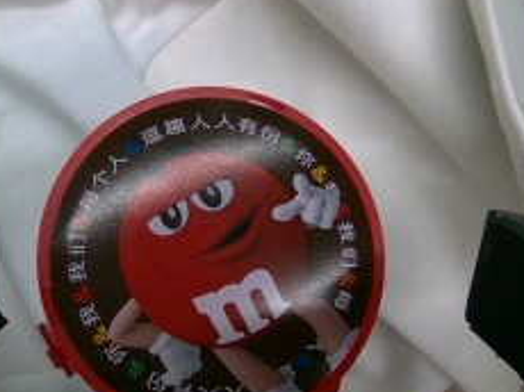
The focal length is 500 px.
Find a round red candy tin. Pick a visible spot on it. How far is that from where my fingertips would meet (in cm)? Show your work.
Where the fingertips would meet: at (243, 254), depth ≈ 11.2 cm
Round red candy tin: at (210, 242), depth ≈ 8.8 cm
Ahead = object depth - fingertip depth = 8.8 - 11.2 = -2.4 cm
Right of the fingertips ≈ -0.8 cm
Down from the fingertips ≈ -0.3 cm
Straight-line distance = √(ahead² + right² + down²) = √((-2.4)² + (-0.8)² + (-0.3)²) = 2.5 cm
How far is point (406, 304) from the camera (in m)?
0.141
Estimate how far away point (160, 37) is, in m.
0.173
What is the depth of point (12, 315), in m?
0.153
